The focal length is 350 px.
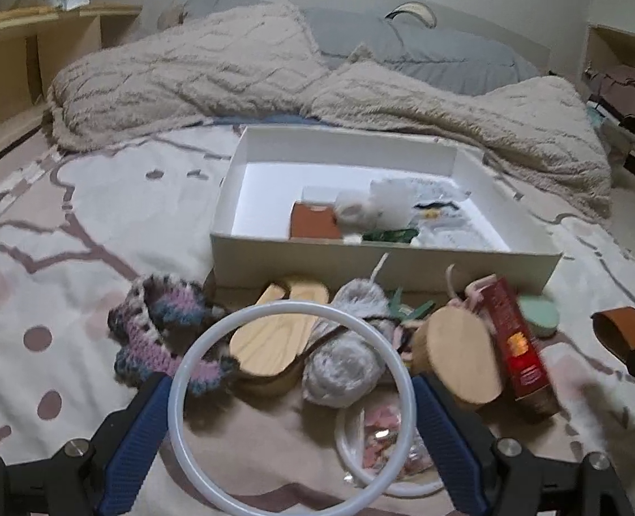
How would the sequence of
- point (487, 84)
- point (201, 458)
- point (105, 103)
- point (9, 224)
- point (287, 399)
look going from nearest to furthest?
point (201, 458) → point (287, 399) → point (9, 224) → point (105, 103) → point (487, 84)

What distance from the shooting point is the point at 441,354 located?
184 millimetres

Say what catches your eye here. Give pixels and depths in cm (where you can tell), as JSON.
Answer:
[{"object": "white box", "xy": [373, 256], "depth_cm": 24.8}, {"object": "white plastic ring", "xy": [177, 417]}, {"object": "rumpled beige blanket", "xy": [236, 66], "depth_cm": 65.8}, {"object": "wooden disc", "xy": [463, 361], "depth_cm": 18.5}]

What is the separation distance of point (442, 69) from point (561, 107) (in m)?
0.40

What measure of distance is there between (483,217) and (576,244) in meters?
0.16

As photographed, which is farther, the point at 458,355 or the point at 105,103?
the point at 105,103

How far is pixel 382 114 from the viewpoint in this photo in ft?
2.03

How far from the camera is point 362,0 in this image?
103.6 centimetres

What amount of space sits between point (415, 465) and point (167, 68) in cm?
72.7

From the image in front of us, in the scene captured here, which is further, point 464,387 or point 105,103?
point 105,103

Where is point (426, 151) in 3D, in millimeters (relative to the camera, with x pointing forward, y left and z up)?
(482, -162, 158)

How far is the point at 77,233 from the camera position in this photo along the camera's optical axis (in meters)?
0.27

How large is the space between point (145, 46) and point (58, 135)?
32.5cm

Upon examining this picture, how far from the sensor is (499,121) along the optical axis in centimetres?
59.1

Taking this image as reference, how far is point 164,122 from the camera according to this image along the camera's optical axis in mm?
543

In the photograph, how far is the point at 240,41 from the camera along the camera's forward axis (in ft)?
2.25

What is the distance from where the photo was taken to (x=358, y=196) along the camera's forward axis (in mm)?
332

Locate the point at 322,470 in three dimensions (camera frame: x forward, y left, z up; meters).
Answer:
(0.157, -0.005, -0.110)
